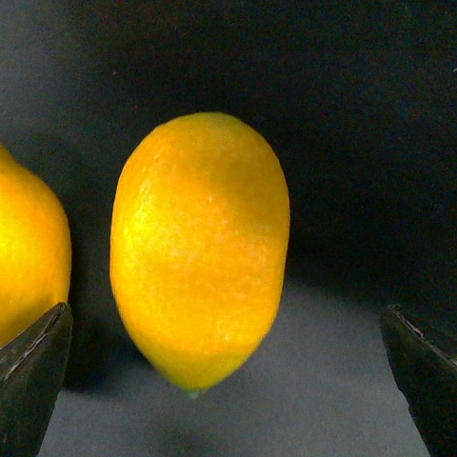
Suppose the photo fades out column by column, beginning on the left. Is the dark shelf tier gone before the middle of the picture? no
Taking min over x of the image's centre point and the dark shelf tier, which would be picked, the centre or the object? the centre
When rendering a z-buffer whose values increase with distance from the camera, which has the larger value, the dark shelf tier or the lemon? the dark shelf tier
